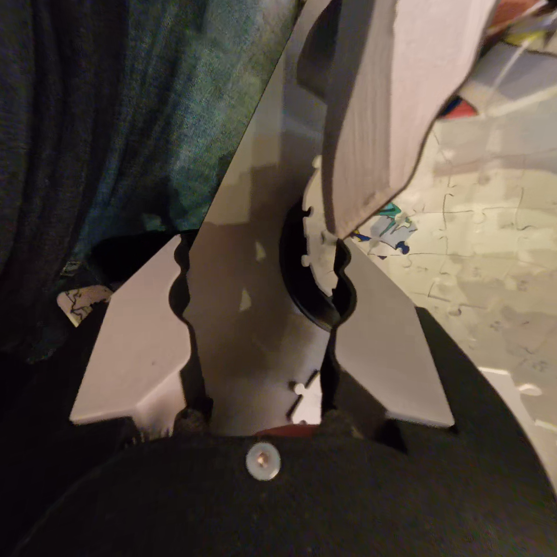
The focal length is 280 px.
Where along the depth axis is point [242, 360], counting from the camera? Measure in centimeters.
Measured from the camera, point [242, 360] is 14.4 centimetres away.
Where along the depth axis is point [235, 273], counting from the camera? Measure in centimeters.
Measured from the camera, point [235, 273] is 14.6 centimetres away.
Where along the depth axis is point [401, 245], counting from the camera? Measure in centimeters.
Measured from the camera, point [401, 245] is 14.6 centimetres away.
